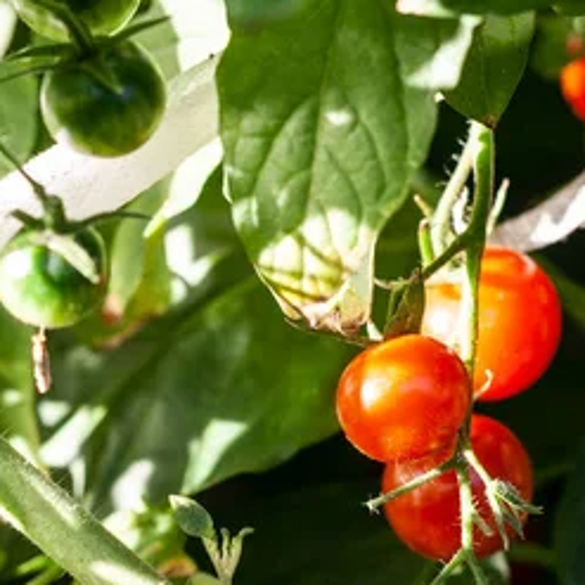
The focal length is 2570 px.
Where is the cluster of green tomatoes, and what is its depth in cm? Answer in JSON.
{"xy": [74, 3], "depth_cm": 45.9}
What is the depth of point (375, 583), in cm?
63.9
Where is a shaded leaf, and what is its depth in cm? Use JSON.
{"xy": [337, 119], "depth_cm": 46.2}
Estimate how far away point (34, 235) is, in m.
0.456
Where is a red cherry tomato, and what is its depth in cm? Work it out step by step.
Location: (503, 323)
Edge pixels: (484, 252), (522, 391)
Apparent span = √((522 − 484)² + (391 − 252)²) = 144 px
Real span ≈ 3.1 cm
Distance from the camera = focal length × real span / apparent span = 2570 × 3.1 / 144 = 55.3 cm
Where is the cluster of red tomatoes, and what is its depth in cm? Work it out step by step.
Location: (439, 403)
Edge pixels: (406, 545), (505, 249)
Apparent span = √((505 − 406)² + (545 − 249)²) = 312 px
Real span ≈ 6.4 cm
Distance from the camera = focal length × real span / apparent span = 2570 × 6.4 / 312 = 52.7 cm
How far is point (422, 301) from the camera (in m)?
0.536
